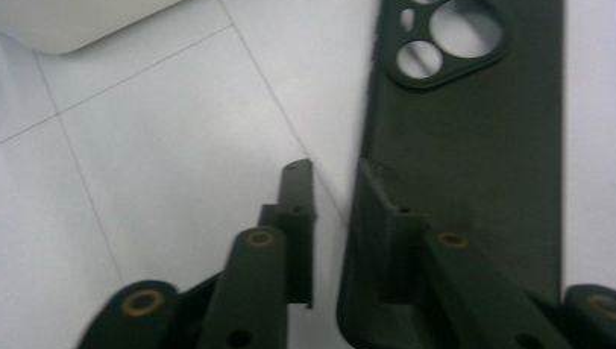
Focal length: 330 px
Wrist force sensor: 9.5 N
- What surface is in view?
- white surface with thin lines
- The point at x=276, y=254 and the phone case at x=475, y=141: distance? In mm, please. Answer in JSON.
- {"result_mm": 104}
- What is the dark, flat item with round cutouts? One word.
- case
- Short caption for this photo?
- Gripper above a dark phone case
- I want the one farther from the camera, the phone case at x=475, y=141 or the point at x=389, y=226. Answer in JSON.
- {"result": "phone case at x=475, y=141"}
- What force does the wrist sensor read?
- 9.5 N
